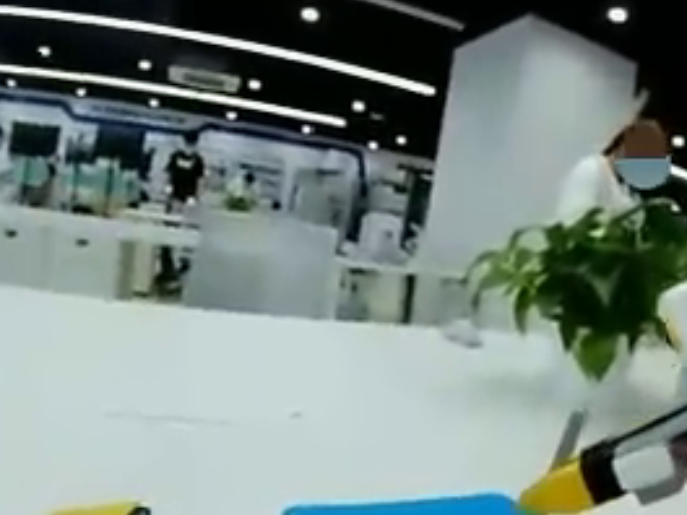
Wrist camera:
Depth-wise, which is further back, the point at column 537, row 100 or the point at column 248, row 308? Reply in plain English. The more distant is the point at column 537, row 100.
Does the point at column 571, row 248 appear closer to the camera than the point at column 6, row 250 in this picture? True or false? True
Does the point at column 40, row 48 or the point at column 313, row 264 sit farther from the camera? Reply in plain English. The point at column 40, row 48 lies farther out.
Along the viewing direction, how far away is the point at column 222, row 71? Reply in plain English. About 5.03 m.
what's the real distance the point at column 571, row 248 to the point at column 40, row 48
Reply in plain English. roughly 5.76 m
